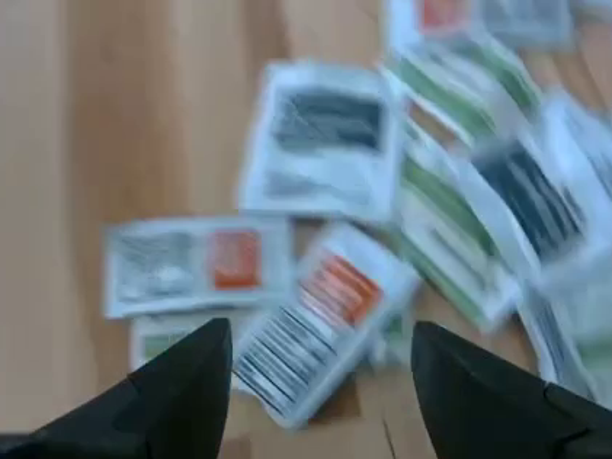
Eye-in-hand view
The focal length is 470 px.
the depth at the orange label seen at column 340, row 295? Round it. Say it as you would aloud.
fourteen centimetres

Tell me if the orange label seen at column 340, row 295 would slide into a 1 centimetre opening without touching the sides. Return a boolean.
false

